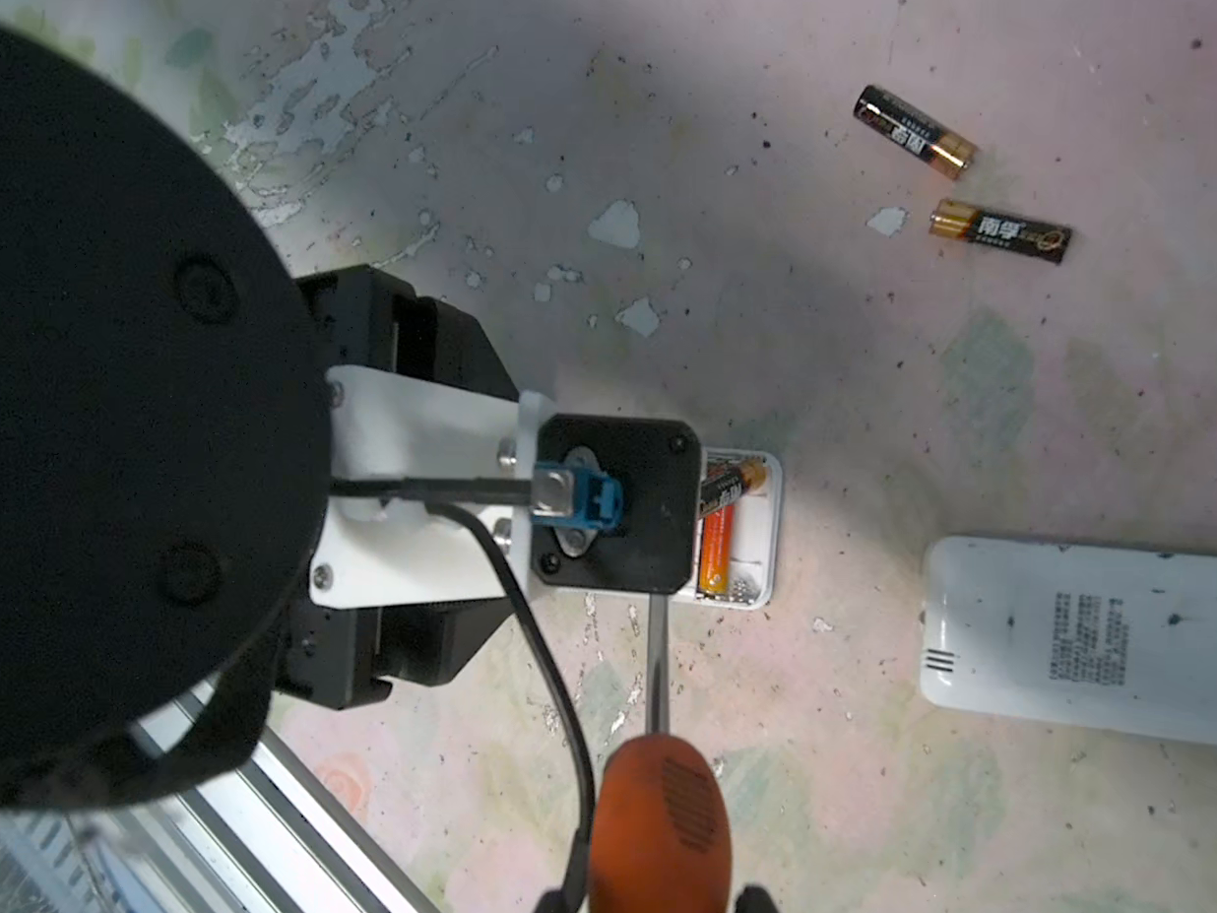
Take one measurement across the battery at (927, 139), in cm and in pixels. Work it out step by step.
True size ≈ 4.4 cm
Edge pixels: (859, 96), (968, 165)
Size in pixels = √((968 - 859)² + (165 - 96)²) = 129 px
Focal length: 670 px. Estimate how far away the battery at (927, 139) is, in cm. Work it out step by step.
Distance from the camera = focal length · true size / size in pixels = 670 · 4.4 / 129 = 22.9 cm
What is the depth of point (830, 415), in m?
0.24
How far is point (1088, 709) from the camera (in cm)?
20.9
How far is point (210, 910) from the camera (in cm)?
29.5
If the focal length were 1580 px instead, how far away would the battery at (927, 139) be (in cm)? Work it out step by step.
Distance from the camera = focal length · true size / size in pixels = 1580 · 4.4 / 129 = 53.9 cm
